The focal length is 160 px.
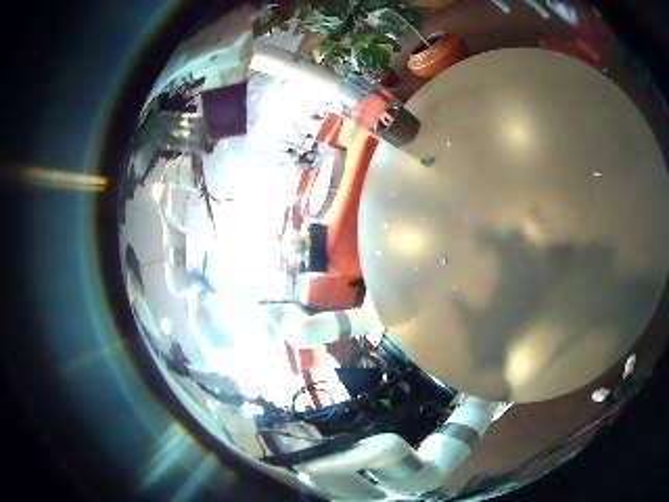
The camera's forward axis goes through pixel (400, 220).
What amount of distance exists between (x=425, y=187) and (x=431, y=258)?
0.171m

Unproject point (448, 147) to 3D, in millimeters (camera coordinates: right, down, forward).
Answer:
(112, -177, 347)

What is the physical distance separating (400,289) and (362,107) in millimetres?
469

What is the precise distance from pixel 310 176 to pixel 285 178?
1.974m

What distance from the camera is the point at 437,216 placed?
0.340 meters

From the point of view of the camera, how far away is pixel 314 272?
98.0cm

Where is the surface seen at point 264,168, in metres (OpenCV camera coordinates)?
(-4.249, -1.627, 3.690)

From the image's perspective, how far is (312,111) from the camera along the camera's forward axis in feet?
12.717

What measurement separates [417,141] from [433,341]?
1.697ft

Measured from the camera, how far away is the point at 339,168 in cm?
270.1

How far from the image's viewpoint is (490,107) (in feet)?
0.910

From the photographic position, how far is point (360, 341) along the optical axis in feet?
1.732

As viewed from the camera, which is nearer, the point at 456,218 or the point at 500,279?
the point at 500,279

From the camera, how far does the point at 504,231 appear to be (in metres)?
0.238

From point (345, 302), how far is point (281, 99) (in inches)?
219.90

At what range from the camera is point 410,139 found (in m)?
0.439

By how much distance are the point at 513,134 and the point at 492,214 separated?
6.54 inches

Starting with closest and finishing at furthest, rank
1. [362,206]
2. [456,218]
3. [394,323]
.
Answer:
[456,218]
[394,323]
[362,206]

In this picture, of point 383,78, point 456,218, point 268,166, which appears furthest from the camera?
point 268,166

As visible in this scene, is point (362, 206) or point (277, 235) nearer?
point (362, 206)

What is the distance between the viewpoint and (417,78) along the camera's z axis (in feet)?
5.870

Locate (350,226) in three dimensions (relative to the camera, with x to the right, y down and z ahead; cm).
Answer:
(-36.2, 4.2, 106.4)

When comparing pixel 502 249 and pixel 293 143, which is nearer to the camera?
pixel 502 249
